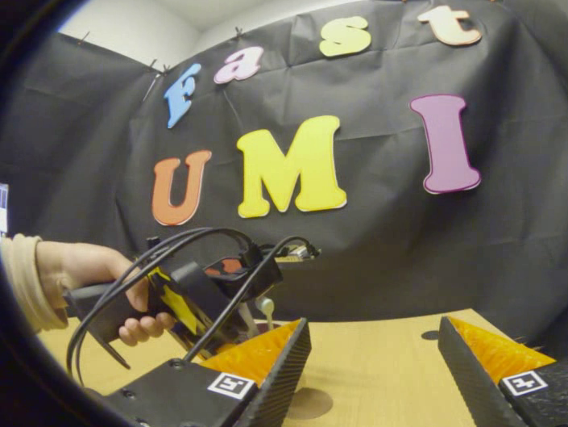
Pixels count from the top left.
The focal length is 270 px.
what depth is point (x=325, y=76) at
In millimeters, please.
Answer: roughly 798 millimeters
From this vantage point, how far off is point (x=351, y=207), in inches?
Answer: roughly 26.7 inches
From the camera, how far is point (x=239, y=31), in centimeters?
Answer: roughly 113.0 centimeters
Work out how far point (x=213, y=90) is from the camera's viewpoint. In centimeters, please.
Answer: roughly 108.0 centimeters
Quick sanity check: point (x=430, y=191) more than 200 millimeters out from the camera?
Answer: yes
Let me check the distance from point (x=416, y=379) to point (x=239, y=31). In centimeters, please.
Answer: roughly 178.4 centimeters
